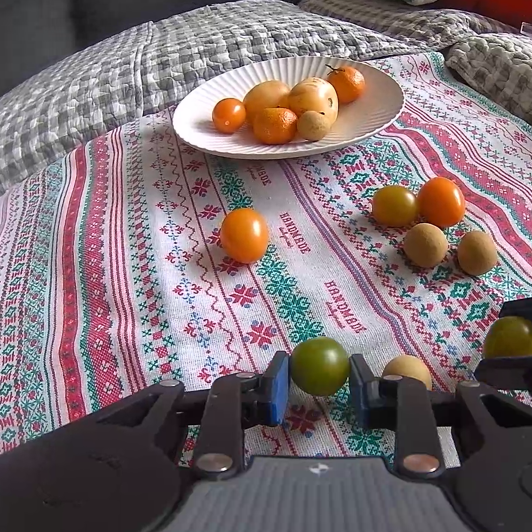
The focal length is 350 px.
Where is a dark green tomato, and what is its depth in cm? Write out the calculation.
Position in the image: (321, 366)
Endpoints: (320, 336), (320, 396)
Size in pixels = 396 - 336 = 60 px
Physical size: about 2.7 cm
Distance from the camera = focal length * physical size / size in pixels = 350 * 2.7 / 60 = 15.8 cm
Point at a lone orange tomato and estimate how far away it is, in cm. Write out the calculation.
Position in the image: (244, 234)
Endpoints: (244, 208), (244, 264)
Size in pixels = 264 - 208 = 56 px
Physical size: about 3.5 cm
Distance from the camera = focal length * physical size / size in pixels = 350 * 3.5 / 56 = 21.9 cm
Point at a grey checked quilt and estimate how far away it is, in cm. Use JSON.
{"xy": [93, 81], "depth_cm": 33.4}
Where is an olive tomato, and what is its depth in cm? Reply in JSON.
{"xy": [394, 205], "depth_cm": 22.6}
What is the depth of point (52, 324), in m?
0.199
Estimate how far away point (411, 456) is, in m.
0.063
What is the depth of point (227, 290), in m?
0.214
